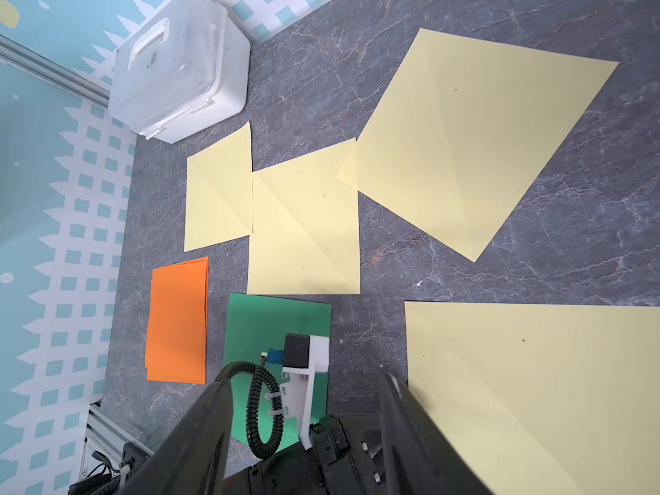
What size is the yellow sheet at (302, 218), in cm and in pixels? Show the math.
True span: about 19.0 cm
Edges: (302, 156), (303, 293)
Span in the image = sqrt((303 - 302)^2 + (293 - 156)^2) = 137 px
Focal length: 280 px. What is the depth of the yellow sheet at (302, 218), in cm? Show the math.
Depth = focal length * true span / span in the image = 280 * 19.0 / 137 = 38.8 cm
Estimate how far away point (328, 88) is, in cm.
41.6
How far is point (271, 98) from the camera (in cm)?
48.5
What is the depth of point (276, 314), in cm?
41.0
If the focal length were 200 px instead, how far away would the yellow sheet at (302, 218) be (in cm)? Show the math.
Depth = focal length * true span / span in the image = 200 * 19.0 / 137 = 27.7 cm
